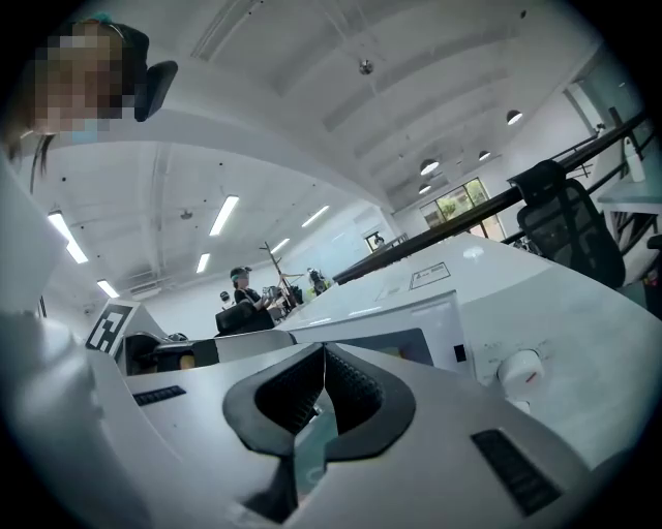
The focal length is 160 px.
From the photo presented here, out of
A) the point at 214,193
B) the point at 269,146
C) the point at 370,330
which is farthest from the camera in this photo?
the point at 214,193

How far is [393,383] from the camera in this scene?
56 millimetres

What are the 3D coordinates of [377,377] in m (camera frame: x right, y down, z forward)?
(0.023, 0.050, 0.062)

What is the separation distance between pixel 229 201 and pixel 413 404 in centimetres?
323.2

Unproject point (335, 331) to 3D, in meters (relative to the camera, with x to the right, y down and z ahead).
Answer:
(0.011, 0.084, 0.202)

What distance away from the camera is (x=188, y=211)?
2.580 metres

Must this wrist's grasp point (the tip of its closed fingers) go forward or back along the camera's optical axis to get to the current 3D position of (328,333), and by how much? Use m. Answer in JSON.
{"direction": "forward", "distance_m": 0.103}

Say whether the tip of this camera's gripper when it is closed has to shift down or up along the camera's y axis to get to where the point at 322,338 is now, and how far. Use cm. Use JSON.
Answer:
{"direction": "down", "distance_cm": 4.9}

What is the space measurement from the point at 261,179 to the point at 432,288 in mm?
3817

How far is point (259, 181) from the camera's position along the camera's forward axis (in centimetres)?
303.5

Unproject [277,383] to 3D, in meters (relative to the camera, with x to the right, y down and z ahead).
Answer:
(-0.023, 0.054, 0.062)

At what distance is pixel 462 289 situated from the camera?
10.9 cm

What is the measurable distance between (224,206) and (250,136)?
2.054 meters

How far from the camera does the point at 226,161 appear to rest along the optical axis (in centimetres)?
222.9

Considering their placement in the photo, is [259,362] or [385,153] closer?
[259,362]

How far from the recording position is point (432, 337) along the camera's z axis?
0.137 meters

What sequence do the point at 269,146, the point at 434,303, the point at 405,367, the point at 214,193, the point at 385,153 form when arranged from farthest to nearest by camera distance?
the point at 385,153 > the point at 214,193 > the point at 269,146 > the point at 434,303 > the point at 405,367

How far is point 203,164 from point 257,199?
1.545m

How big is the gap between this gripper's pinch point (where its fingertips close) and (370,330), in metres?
0.091

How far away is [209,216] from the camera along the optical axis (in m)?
3.058

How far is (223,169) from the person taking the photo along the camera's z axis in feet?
7.697

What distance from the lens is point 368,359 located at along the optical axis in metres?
0.080

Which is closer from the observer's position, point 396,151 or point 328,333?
point 328,333

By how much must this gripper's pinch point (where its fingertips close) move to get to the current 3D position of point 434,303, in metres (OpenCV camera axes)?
(0.107, -0.021, 0.021)

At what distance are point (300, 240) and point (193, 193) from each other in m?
3.694

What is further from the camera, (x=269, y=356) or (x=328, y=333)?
(x=328, y=333)

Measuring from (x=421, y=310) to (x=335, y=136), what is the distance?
363.2 cm
